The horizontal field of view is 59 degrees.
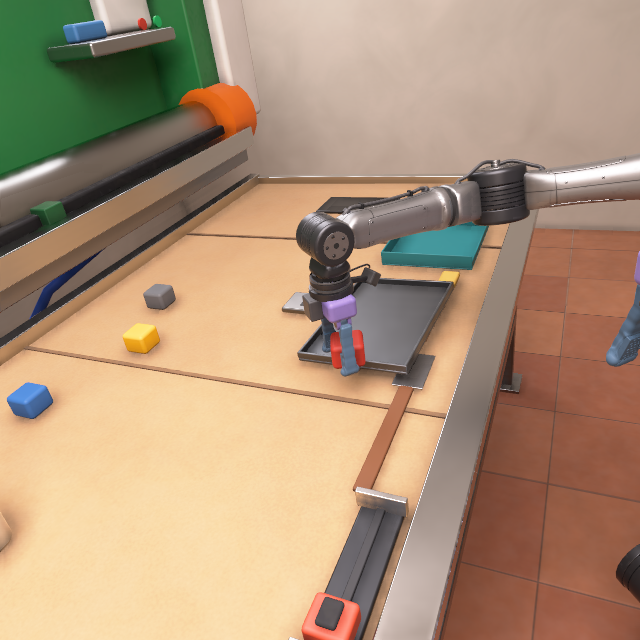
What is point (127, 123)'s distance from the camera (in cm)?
195.6

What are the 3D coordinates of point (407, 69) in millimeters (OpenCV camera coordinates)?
(483, -1383, 3091)

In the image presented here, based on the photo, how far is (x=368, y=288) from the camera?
1279mm

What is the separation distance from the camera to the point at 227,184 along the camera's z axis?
12.960 feet

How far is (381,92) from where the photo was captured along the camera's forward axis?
3.209 m

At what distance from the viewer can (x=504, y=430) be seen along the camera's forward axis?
1.906 meters

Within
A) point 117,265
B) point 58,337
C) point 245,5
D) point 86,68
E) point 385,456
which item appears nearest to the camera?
point 385,456

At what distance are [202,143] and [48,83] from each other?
0.505 meters

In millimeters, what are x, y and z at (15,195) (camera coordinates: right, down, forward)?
(-750, -307, 1379)

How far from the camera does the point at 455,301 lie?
3.919 feet

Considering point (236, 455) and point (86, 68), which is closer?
point (236, 455)

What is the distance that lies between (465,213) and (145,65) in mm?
1593

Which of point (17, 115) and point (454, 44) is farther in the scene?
point (454, 44)

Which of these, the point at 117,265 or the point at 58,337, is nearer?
the point at 58,337

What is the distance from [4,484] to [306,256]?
87.6cm

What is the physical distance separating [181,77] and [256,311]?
47.76 inches

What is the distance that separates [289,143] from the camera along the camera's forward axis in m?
3.600

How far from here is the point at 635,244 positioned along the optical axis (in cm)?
293.5

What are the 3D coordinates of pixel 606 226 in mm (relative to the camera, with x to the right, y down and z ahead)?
(1593, -520, 3114)

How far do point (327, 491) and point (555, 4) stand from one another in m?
2.807

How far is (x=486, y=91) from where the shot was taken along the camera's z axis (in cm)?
299.4

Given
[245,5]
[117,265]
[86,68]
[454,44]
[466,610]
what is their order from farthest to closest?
[245,5] → [454,44] → [86,68] → [117,265] → [466,610]

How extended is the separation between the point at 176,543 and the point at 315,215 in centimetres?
49.7
